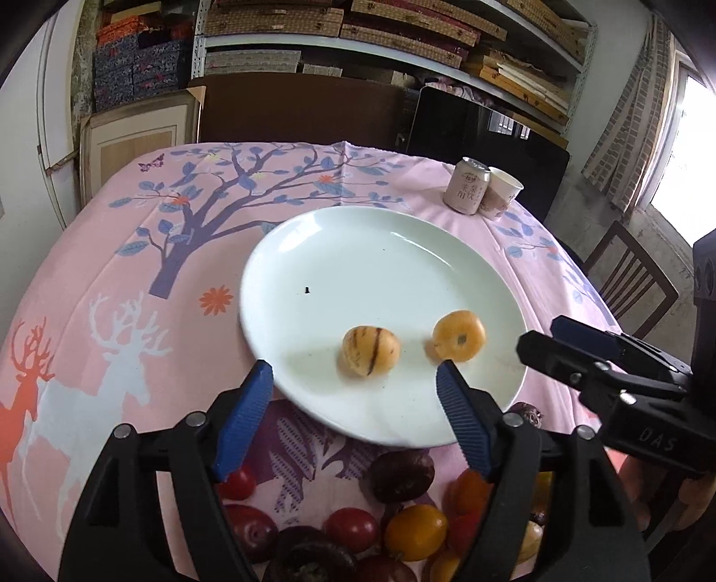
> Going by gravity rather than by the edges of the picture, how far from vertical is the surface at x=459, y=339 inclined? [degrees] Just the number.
40
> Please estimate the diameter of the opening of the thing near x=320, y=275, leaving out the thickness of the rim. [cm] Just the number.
24.6
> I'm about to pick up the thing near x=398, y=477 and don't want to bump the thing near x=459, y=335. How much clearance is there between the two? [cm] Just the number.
9.3
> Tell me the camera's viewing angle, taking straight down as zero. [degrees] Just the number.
45
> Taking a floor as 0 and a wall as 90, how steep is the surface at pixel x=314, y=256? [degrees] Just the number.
21
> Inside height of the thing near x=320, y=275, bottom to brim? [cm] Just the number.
3.2
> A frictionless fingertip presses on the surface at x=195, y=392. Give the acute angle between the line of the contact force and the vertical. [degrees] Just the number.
0
